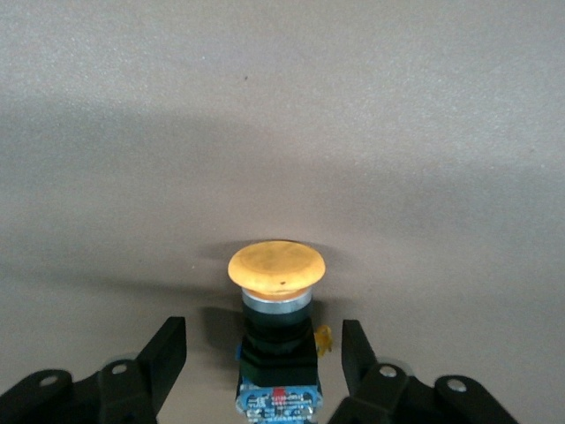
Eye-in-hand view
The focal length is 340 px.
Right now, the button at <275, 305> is 4.6 centimetres from the gripper tips.
